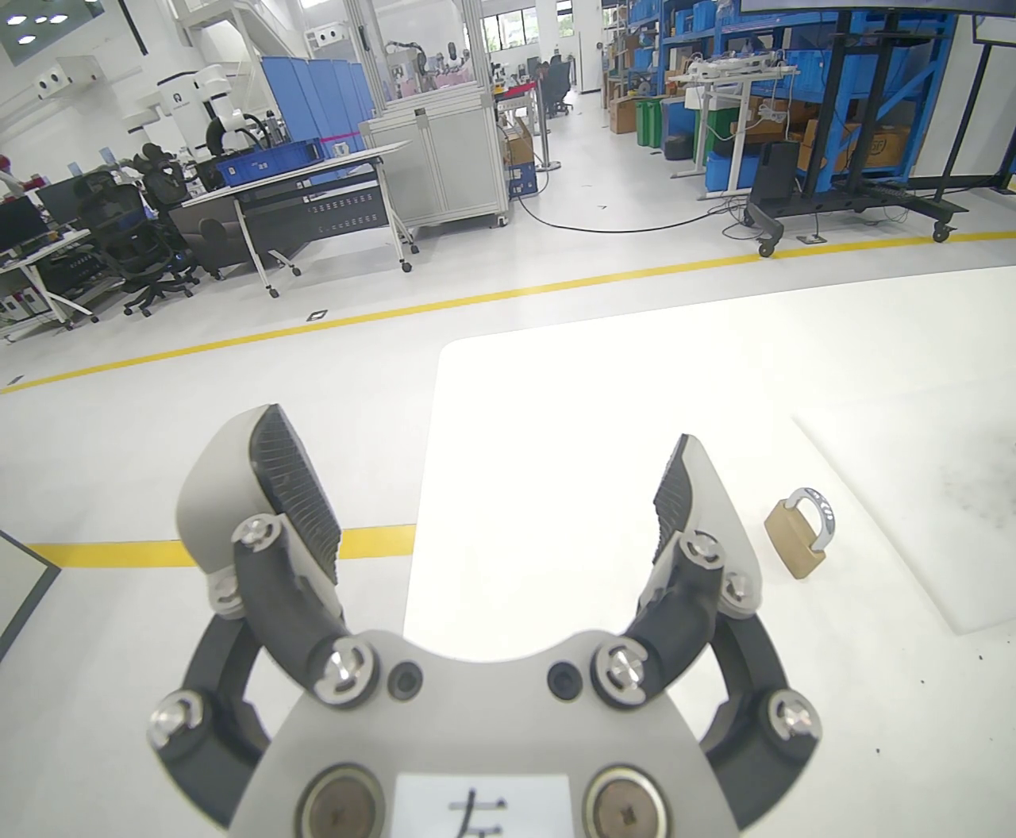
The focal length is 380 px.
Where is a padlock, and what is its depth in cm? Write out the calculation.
Position in the image: (798, 536)
Opposite edges: (783, 499), (823, 559)
Span in the image = √((823 − 783)² + (559 − 499)²) = 72 px
Physical span ≈ 4.3 cm
Depth = focal length × physical span ÷ span in the image = 380 × 4.3 ÷ 72 = 22.7 cm
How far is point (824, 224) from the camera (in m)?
2.238
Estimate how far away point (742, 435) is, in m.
0.339
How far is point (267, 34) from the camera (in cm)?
422.5
